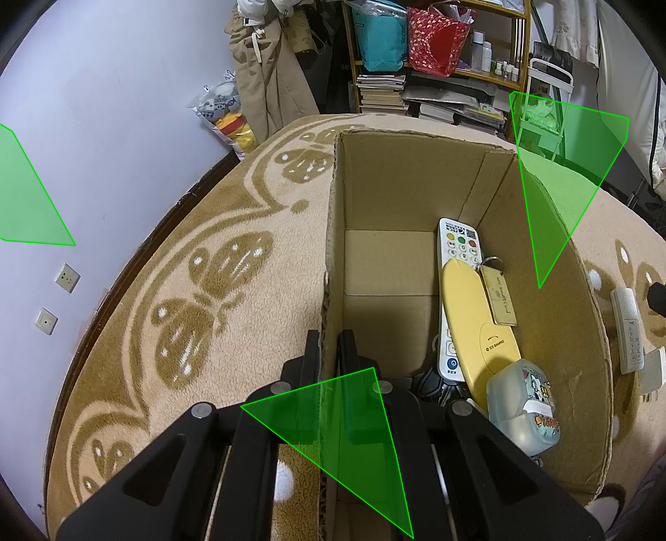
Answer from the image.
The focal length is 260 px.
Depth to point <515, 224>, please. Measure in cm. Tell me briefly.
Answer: Point <515, 224> lies at roughly 15.8 cm from the camera.
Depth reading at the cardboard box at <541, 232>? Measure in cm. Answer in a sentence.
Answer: The image puts the cardboard box at <541, 232> at a depth of 12.7 cm.
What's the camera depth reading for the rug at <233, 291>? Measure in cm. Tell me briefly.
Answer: The scene depth at the rug at <233, 291> is 24.5 cm.
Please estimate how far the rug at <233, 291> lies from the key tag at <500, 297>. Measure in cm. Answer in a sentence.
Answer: From the rug at <233, 291> to the key tag at <500, 297> it is 23.9 cm.
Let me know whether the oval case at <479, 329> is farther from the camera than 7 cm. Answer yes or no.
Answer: Yes
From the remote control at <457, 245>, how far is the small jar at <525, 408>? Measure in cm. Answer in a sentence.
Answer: The direct distance between the remote control at <457, 245> and the small jar at <525, 408> works out to 14.5 cm.
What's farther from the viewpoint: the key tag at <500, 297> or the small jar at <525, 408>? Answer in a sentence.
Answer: Of the key tag at <500, 297> and the small jar at <525, 408>, the one with the larger depth is the key tag.
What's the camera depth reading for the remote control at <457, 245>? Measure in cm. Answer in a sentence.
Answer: The estimated depth of the remote control at <457, 245> from the camera is 19.8 cm.
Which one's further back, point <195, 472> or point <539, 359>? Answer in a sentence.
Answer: Of point <195, 472> and point <539, 359>, the more distant from the viewpoint is point <539, 359>.
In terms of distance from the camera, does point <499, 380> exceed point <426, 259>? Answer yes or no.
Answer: No
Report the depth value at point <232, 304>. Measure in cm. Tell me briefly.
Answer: The distance from the camera to point <232, 304> is 23.7 cm.
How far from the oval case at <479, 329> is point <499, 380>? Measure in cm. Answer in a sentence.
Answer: Going straight from point <499, 380> to the oval case at <479, 329> covers 4.8 cm.
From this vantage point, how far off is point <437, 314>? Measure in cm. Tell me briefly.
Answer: The depth of point <437, 314> is 19.1 cm.
